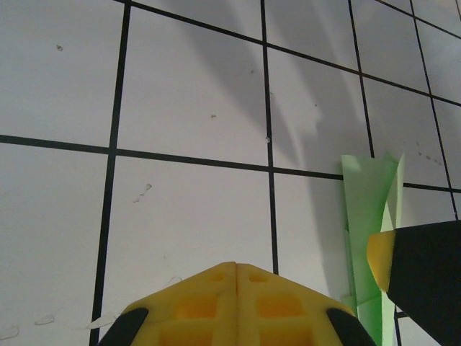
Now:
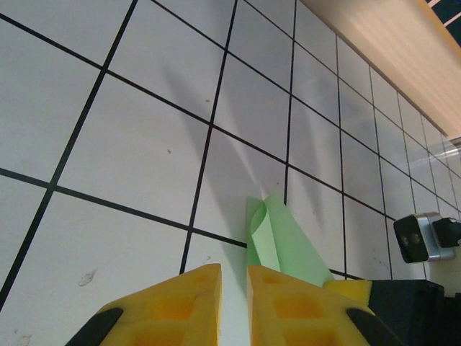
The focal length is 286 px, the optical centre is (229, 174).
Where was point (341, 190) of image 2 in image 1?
[358, 70]
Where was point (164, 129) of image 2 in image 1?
[46, 16]
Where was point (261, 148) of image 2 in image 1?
[219, 27]
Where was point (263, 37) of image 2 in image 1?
out of view
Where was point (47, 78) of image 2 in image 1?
out of view
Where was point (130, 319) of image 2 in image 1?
on the gripper
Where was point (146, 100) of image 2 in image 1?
out of view
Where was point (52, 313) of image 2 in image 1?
out of view
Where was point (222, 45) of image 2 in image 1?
out of view
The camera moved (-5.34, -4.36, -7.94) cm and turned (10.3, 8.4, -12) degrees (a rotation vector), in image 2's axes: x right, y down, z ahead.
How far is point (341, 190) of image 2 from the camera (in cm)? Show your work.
Same point in image 1: (358, 70)
Lens distortion: small
Without the rotation = (358, 70) rotated by (-10.3, -8.4, 12) degrees = (318, 151)
Shift in y = 151 − 190 = -39 px
Pixels from centre = 151 − 174 = -23 px
Depth = (focal length × move down − pixels from centre × move ahead) / shift = (286 × (-4.36) − (-23) × (-7.94)) / (-39) = (-1246.96 − 182.62) / (-39) = -1429.58 / (-39) = 36.7 cm
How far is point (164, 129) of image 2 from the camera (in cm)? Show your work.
Same point in image 1: (46, 16)
Lens distortion: small
Without the rotation = (46, 16) rotated by (-10.3, -8.4, 12) degrees = (36, 28)
Shift in x = 36 − 164 = -128 px
Pixels from centre = 36 − 229 = -193 px
Depth = (focal length × move right − pixels from centre × move ahead) / shift = (286 × (-5.34) − (-193) × (-7.94)) / (-128) = (-1527.24 − 1532.42) / (-128) = -3059.66 / (-128) = 23.9 cm
